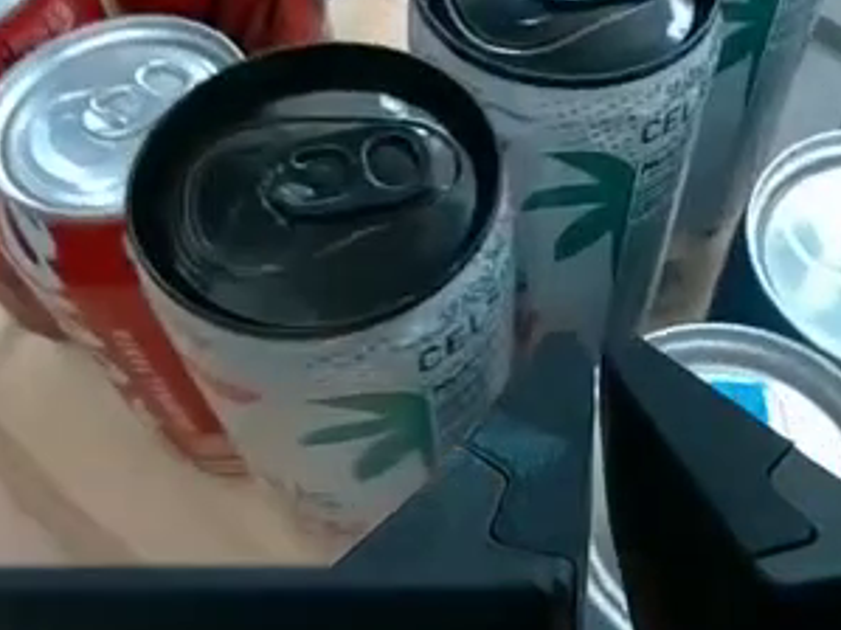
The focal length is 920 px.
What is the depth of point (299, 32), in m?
0.28
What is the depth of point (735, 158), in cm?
24.1
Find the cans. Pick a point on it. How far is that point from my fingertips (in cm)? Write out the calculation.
Where the fingertips would meet: at (615, 384), depth ≈ 10.9 cm
Cans: at (310, 232), depth ≈ 12.9 cm
Ahead = object depth - fingertip depth = 12.9 - 10.9 = 2.0 cm
Right of the fingertips ≈ -4.1 cm
Down from the fingertips ≈ -1.8 cm
Distance = √(ahead² + right² + down²) = √(2.0² + (-4.1)² + (-1.8)²) = 4.9 cm
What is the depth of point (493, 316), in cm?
14.3
